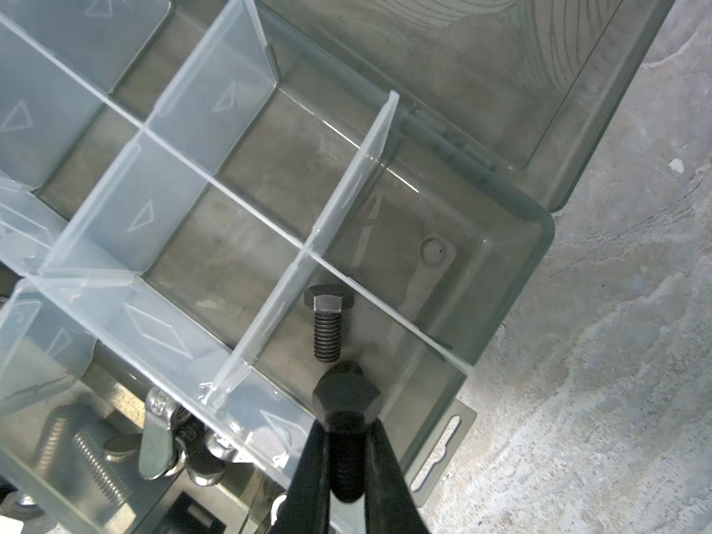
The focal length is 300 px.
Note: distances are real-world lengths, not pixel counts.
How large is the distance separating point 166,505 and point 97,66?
0.199m

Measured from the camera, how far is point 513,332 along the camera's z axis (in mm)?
166

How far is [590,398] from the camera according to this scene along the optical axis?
0.167 meters

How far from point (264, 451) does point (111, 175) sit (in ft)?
0.347

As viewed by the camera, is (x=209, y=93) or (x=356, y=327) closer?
(x=209, y=93)

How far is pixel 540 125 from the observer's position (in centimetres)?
17.1

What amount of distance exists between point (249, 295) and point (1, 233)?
0.096m

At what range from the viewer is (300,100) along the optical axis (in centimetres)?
16.2

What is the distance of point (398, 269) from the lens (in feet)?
0.533

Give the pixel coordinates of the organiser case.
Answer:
(521, 277)

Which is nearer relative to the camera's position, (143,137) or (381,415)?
(143,137)

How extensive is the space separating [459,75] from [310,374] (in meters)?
0.175

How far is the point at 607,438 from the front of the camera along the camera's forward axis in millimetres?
166

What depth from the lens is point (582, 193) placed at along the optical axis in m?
0.172

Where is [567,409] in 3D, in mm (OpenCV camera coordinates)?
(112, 71, 166)

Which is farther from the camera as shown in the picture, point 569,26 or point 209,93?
point 569,26

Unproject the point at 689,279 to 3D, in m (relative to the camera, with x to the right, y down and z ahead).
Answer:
(0.183, 0.006, 0.173)

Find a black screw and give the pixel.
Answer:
(346, 402)

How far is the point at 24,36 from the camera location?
0.103m
